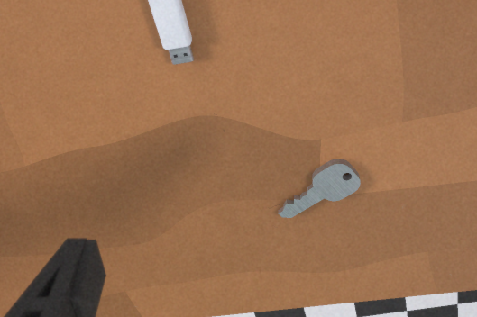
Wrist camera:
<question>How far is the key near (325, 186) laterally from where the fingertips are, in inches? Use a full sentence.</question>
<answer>Lining my fingers up with the key near (325, 186) takes a sideways move of 0.6 inches right.</answer>
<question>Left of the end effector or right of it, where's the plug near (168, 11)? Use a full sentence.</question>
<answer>With the gripper as reference, the plug near (168, 11) sits to the left.</answer>
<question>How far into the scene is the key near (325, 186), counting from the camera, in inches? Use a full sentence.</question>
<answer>From the viewpoint of this photo, the key near (325, 186) is 10.0 inches away.</answer>
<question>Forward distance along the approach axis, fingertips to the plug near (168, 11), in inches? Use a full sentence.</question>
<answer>Only counting the approach direction, the plug near (168, 11) is forward of the fingertip plane by 4.2 inches.</answer>
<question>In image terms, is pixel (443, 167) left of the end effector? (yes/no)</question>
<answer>No</answer>
